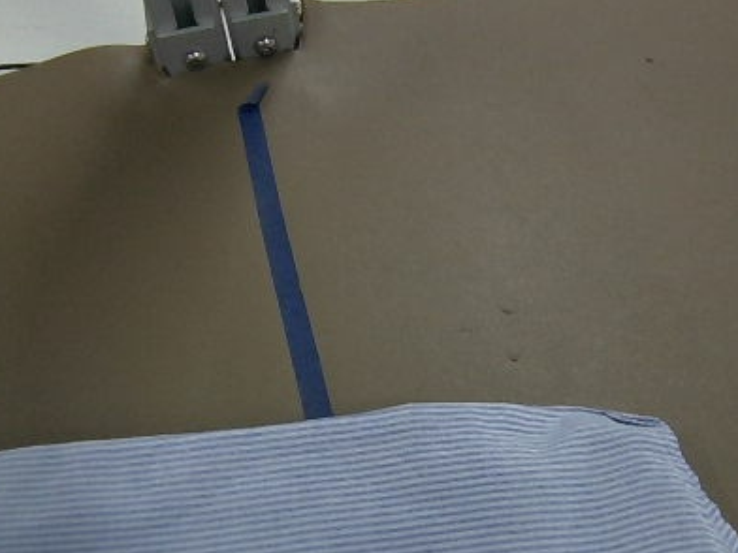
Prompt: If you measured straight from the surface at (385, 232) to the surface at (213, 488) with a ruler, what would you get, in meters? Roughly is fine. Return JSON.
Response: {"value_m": 0.12}

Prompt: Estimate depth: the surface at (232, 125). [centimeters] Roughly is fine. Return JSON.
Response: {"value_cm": 40}

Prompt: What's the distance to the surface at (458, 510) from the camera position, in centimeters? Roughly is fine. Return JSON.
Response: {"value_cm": 28}

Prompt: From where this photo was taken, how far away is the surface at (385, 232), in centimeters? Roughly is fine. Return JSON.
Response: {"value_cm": 35}

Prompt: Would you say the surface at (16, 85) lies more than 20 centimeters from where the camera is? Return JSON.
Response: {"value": true}

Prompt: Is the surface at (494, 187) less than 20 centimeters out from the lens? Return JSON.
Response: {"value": false}

